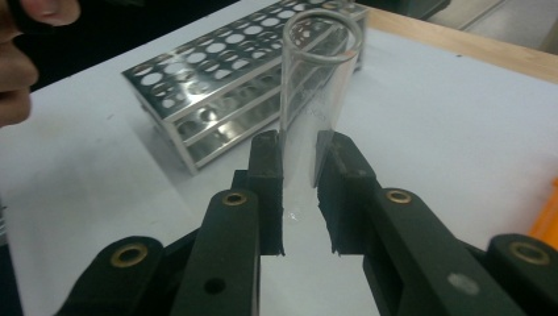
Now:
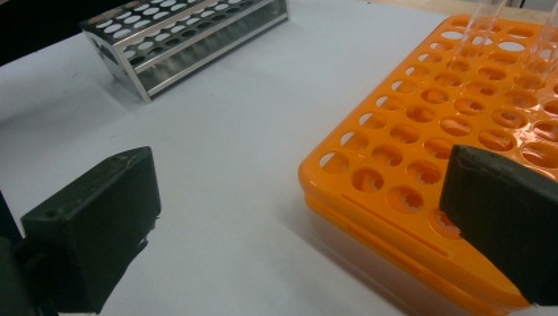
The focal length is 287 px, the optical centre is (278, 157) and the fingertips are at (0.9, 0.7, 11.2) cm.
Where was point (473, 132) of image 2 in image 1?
out of view
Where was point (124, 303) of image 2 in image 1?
out of view
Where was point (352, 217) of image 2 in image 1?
out of view
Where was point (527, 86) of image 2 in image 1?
out of view
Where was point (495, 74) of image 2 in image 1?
out of view
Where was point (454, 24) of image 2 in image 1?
out of view
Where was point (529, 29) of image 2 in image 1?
out of view
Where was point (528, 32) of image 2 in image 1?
out of view
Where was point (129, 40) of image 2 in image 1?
[182, 112]
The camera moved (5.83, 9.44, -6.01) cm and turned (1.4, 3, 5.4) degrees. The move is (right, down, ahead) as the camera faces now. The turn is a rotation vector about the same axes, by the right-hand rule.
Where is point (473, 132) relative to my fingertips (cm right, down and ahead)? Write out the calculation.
Match in image 1: out of view, so can't triangulate
Depth by eye ≈ 17.2 cm
Right of the camera = (x − centre x) × depth / focal length = (473 − 278) × 17.2 / 287 = 11.7 cm
Down from the camera = (y − centre y) × depth / focal length = (132 − 157) × 17.2 / 287 = -1.5 cm
Offset = (right, down, depth) − fingertips = (11.7, -1.5, 17.2) − (0.9, 0.7, 11.2) = (10.8, -2.2, 6.0) cm
Between the fingers? no
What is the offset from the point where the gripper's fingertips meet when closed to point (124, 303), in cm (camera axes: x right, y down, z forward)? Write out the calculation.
Match in image 1: out of view, so can't triangulate
Depth by eye ≈ 18.3 cm
Right of the camera = (x − centre x) × depth / focal length = (124 − 278) × 18.3 / 287 = -9.8 cm
Down from the camera = (y − centre y) × depth / focal length = (303 − 157) × 18.3 / 287 = 9.3 cm
Offset = (right, down, depth) − fingertips = (-9.8, 9.3, 18.3) − (0.9, 0.7, 11.2) = (-10.7, 8.6, 7.1) cm
Between the fingers? no
